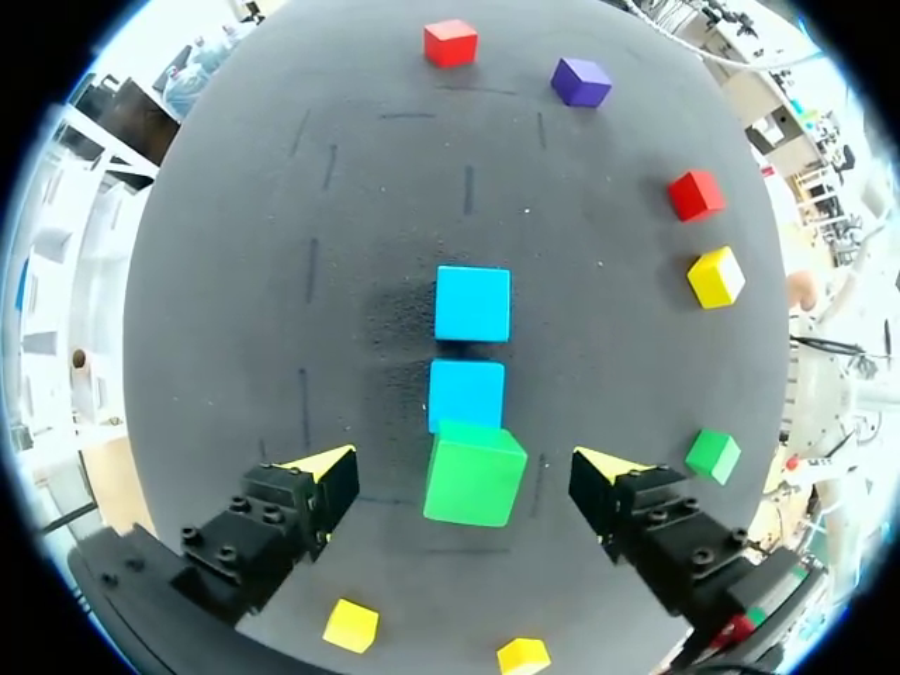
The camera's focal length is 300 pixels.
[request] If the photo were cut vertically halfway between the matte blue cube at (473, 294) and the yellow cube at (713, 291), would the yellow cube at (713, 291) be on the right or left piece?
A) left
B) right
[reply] B
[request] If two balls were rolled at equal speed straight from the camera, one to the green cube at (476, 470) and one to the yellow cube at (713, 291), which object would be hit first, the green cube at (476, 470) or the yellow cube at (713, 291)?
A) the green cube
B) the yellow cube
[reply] A
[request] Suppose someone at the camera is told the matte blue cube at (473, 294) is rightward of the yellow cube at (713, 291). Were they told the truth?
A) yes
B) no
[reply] B
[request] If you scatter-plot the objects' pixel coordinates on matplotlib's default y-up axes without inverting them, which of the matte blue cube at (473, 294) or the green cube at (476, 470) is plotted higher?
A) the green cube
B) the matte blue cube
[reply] A
